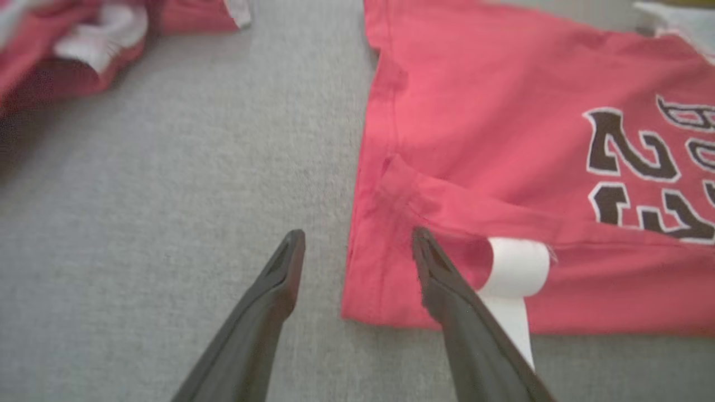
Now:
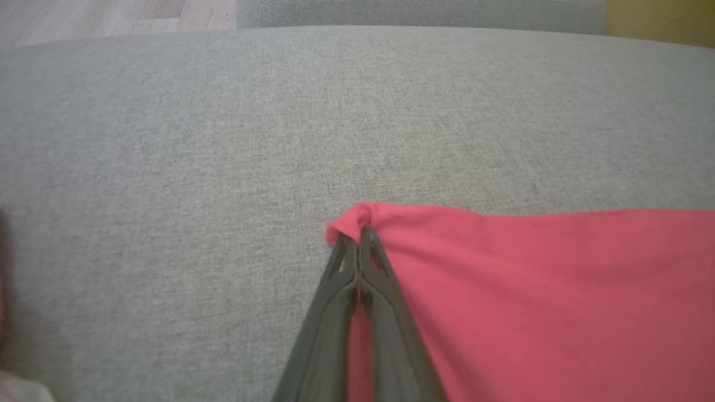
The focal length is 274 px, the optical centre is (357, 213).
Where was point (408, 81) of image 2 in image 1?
out of view
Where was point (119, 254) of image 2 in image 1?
out of view
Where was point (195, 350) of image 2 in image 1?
[307, 14]
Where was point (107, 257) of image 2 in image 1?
out of view
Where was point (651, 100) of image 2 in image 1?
out of view
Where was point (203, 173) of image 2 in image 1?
out of view
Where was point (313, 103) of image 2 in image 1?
out of view
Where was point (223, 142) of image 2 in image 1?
out of view
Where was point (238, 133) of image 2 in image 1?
out of view
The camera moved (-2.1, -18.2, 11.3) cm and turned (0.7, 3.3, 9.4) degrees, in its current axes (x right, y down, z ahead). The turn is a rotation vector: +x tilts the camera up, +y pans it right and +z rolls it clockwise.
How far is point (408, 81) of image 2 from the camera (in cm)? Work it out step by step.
Same point in image 1: out of view, so can't triangulate
Depth by eye ≈ 16.2 cm
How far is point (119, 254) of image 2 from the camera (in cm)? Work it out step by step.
Same point in image 1: out of view, so can't triangulate
Depth by eye ≈ 9.9 cm
